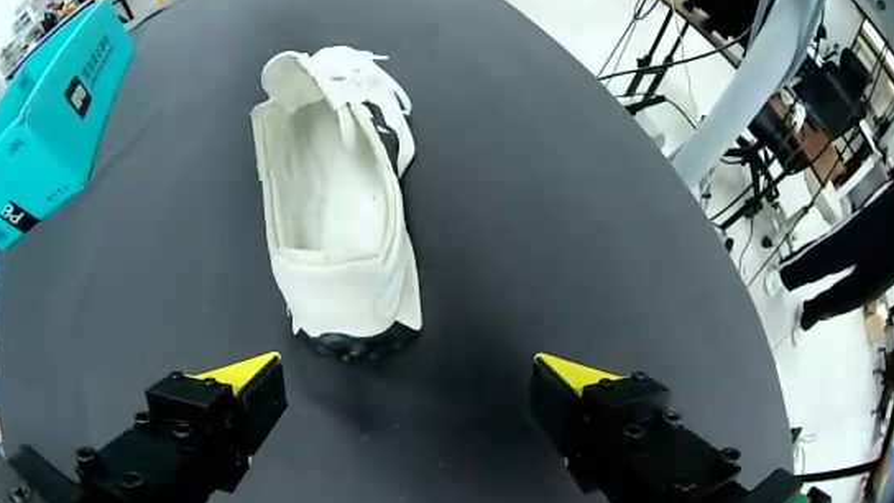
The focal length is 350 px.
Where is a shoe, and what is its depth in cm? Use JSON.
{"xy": [332, 212], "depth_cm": 19.1}
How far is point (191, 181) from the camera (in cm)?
30.6
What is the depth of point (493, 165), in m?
0.304
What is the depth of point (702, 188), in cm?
69.2
